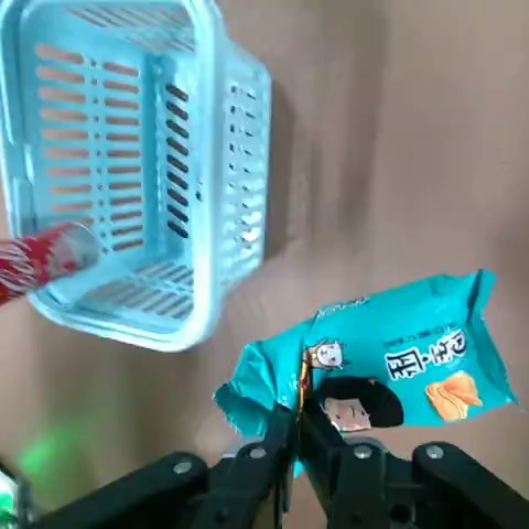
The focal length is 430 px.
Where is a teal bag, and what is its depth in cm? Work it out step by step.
Location: (406, 355)
Opposite edges: (220, 388), (491, 341)
Size in pixels = sqrt((491 - 220)**2 + (388 - 341)**2) = 275 px
Real size ~ 9.4 cm
Distance from the camera = focal length * real size / size in pixels = 430 * 9.4 / 275 = 14.7 cm
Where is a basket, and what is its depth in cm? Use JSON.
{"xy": [131, 110], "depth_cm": 51.8}
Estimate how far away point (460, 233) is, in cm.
51.0
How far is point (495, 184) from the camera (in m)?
0.488
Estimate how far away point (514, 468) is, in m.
0.577
